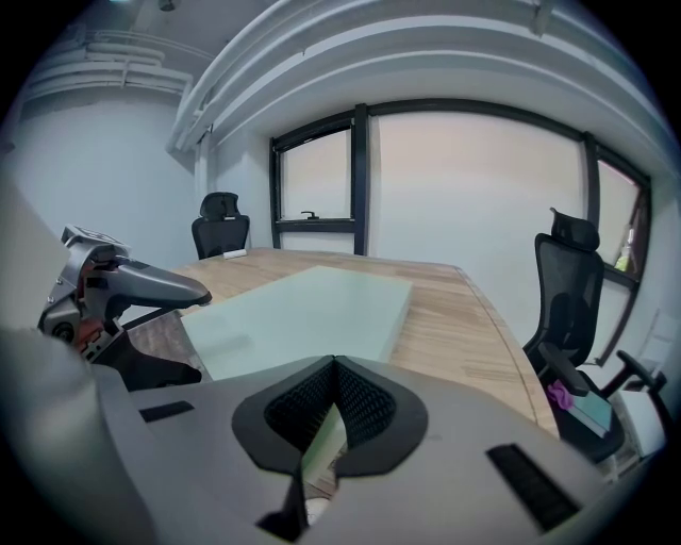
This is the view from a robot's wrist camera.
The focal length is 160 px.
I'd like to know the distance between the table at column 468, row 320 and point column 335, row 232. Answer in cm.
110.5 cm
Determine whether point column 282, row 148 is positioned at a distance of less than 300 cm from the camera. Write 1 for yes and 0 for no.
1
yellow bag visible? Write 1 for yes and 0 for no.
0
